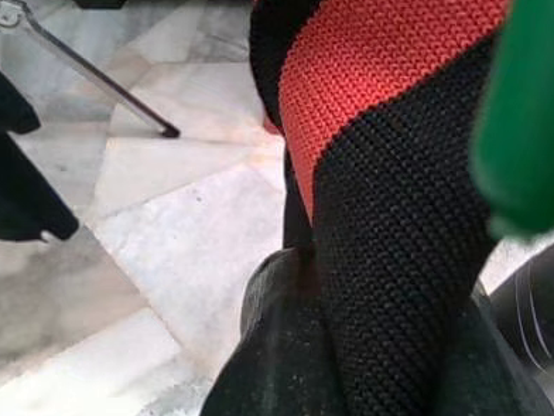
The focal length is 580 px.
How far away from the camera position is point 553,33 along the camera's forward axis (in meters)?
0.061

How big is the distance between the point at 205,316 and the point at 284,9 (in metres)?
0.946

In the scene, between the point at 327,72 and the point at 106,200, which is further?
the point at 106,200

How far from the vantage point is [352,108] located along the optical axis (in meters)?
0.065

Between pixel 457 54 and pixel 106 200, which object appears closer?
pixel 457 54

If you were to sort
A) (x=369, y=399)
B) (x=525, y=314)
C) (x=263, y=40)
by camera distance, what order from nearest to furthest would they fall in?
1. (x=369, y=399)
2. (x=263, y=40)
3. (x=525, y=314)

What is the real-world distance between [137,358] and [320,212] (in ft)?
3.138

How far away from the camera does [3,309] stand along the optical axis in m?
1.055

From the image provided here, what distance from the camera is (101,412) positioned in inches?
35.94

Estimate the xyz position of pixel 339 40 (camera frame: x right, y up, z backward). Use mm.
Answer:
(7, 20, -68)

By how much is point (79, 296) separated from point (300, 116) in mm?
1053

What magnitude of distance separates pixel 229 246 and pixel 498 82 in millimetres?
1016

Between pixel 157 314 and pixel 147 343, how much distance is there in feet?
0.174

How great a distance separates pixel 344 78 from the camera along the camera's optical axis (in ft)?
0.219

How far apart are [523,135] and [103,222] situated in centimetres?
114.4

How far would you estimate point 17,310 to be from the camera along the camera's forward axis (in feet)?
3.439

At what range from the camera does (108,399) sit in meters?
0.924

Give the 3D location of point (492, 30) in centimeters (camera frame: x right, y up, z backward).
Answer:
(2.5, 2.1, -6.7)

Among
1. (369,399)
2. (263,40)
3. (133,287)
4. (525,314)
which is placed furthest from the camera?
(133,287)

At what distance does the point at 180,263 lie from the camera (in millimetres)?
1062

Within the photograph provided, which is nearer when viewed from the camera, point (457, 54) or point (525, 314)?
point (457, 54)

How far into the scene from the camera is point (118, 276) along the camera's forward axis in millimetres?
1062

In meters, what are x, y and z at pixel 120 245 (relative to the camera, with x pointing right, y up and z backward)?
(-0.294, -0.072, -1.107)
